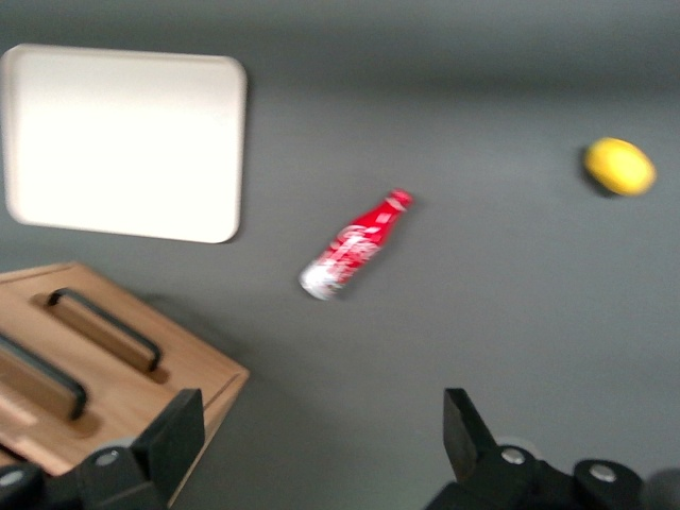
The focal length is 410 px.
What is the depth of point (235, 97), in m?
0.602
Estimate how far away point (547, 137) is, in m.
0.569
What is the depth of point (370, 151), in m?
0.596
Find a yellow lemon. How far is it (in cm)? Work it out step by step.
Location: (614, 162)
Edges: (595, 142), (644, 191)
Size in the image = sqrt((644 - 595)^2 + (191 - 142)^2) = 69 px
Actual size ≈ 9.3 cm
Distance = focal length * actual size / size in the image = 410 * 9.3 / 69 = 55.3 cm
